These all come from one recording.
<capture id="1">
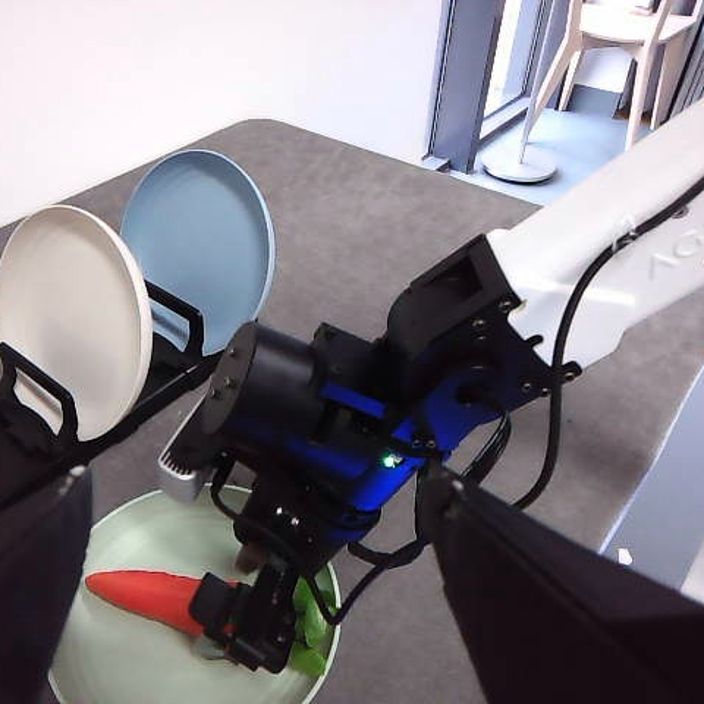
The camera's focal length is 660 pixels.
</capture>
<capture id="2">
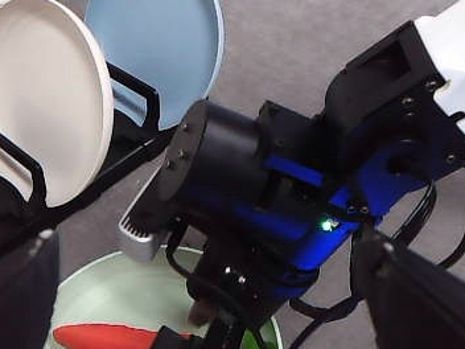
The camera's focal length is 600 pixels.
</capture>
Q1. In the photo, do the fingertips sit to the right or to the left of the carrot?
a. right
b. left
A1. a

